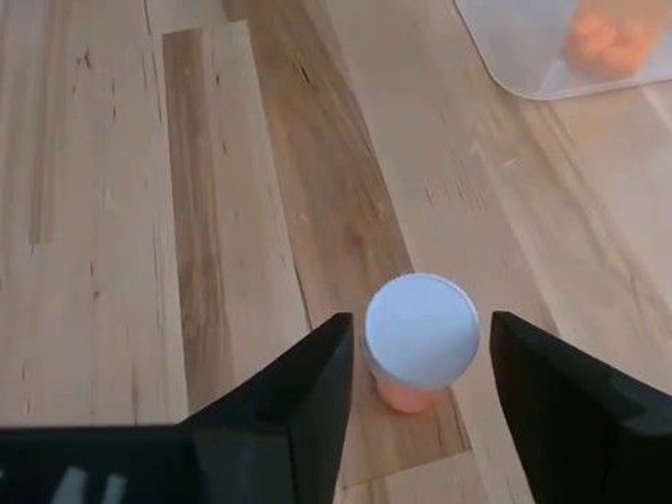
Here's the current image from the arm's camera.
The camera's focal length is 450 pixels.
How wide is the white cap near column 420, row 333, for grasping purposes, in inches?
1.0
